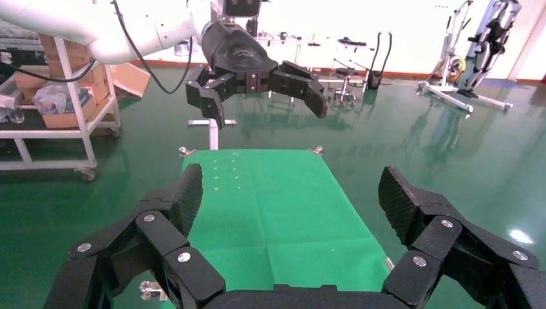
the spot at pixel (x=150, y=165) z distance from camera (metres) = 2.21
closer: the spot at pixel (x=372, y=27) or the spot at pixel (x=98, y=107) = spot at pixel (x=98, y=107)
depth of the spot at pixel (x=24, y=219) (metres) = 1.64
